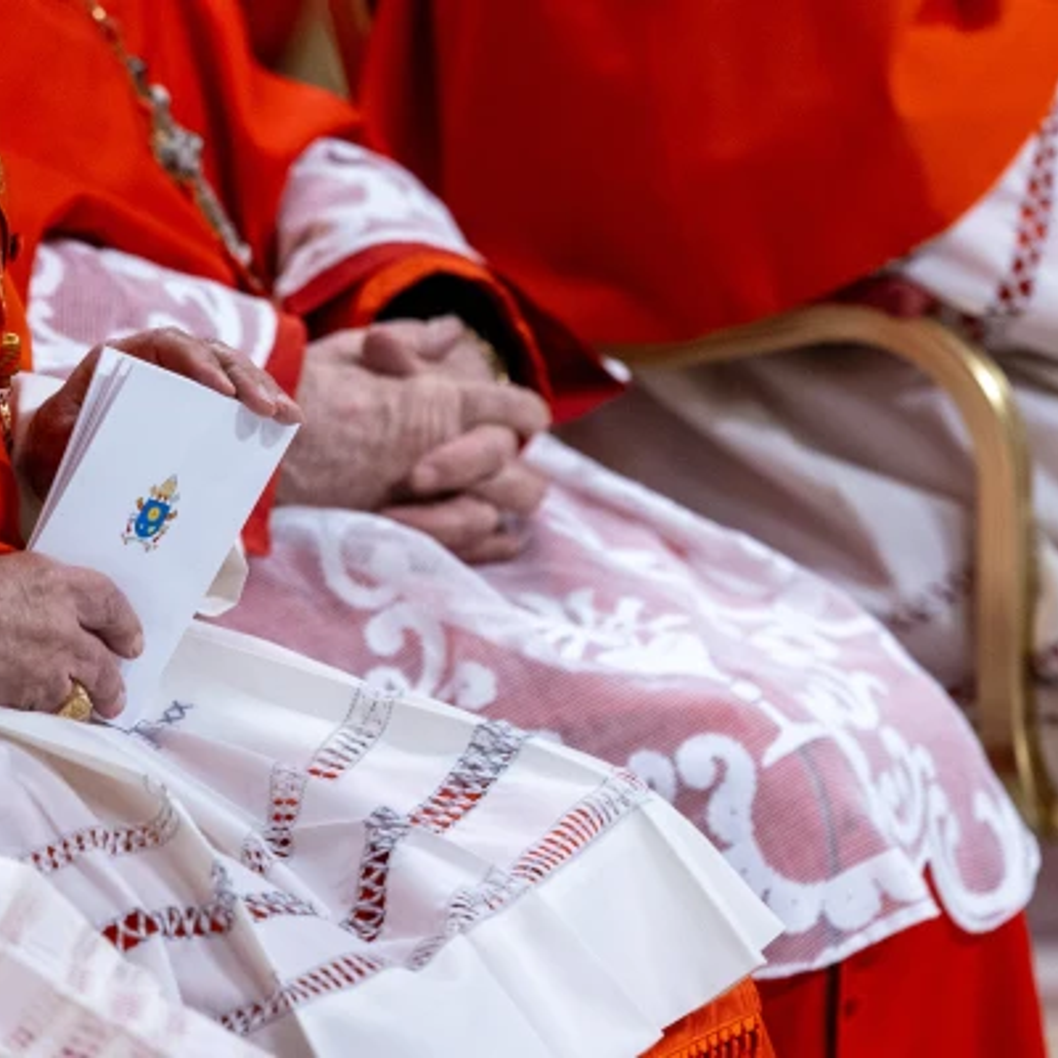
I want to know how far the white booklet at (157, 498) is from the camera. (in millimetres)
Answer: 1447
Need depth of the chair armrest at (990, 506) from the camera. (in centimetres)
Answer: 194.3
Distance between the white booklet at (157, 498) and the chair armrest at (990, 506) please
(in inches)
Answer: 25.7
